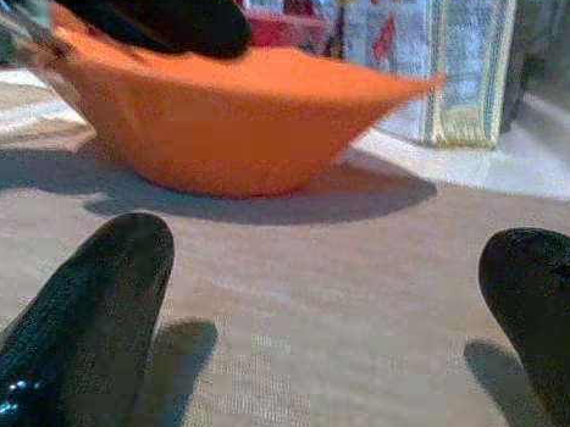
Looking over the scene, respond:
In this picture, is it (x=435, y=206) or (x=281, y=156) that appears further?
(x=435, y=206)

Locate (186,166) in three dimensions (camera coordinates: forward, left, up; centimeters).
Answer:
(19.1, 3.8, 1.8)

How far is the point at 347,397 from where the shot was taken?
110mm

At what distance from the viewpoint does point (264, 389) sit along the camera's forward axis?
11.0 cm

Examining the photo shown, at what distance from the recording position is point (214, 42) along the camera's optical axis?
14.7cm

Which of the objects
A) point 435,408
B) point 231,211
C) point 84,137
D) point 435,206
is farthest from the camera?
point 84,137

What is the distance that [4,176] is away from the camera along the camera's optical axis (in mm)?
224

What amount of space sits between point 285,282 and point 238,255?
2.3 centimetres

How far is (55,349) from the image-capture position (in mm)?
60

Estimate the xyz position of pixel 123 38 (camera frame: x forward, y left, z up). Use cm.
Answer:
(17.0, 5.6, 6.0)

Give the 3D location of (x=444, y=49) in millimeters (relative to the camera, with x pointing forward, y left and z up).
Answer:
(352, -115, 118)

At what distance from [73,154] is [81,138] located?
0.034 meters

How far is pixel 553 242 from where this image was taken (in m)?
0.083

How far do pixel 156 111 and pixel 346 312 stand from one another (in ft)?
0.292

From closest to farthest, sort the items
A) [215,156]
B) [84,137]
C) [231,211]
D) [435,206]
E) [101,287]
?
[101,287] < [215,156] < [231,211] < [435,206] < [84,137]

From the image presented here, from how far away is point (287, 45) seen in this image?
345 millimetres

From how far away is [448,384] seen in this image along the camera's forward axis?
0.382 ft

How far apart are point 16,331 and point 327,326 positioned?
0.087m

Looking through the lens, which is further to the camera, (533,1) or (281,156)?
(533,1)

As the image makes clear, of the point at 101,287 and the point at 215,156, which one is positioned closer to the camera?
the point at 101,287

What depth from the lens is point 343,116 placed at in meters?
0.174

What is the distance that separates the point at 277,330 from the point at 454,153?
0.902 feet

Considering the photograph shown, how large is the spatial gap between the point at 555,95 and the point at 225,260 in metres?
0.384
